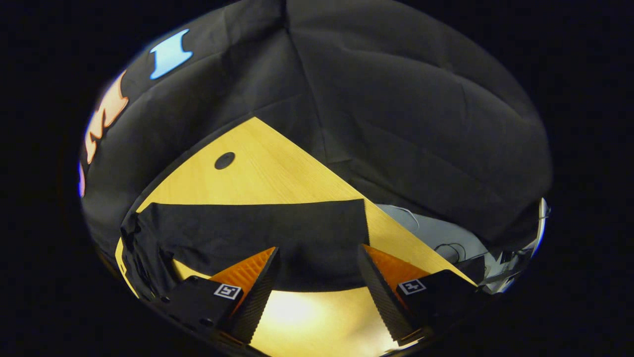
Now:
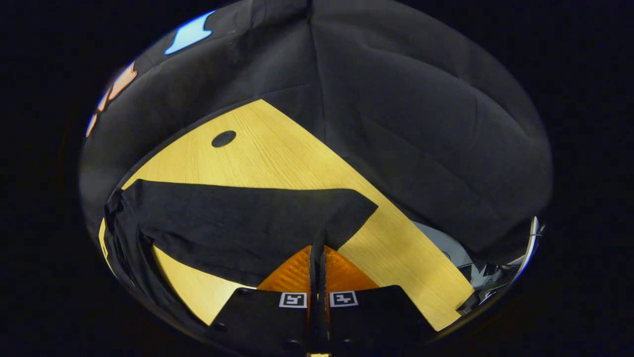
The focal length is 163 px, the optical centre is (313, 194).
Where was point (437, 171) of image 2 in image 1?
[437, 165]
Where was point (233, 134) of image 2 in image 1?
[232, 156]
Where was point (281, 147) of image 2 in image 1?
[275, 164]
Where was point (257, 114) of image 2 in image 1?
[252, 133]
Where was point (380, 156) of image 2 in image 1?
[380, 157]
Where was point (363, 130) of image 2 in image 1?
[359, 132]
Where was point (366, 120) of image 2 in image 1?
[360, 123]
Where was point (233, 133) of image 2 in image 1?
[232, 154]
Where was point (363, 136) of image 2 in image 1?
[360, 139]
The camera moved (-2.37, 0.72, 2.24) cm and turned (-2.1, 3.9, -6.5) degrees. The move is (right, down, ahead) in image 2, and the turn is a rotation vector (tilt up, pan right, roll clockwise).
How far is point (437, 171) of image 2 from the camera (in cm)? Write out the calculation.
In image 1: (437, 165)
Lens distortion: too large to triangulate
Depth by eye ≈ 52.3 cm
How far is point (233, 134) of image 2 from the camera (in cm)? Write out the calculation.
In image 1: (232, 156)
Lens distortion: too large to triangulate
Depth by eye ≈ 25.4 cm
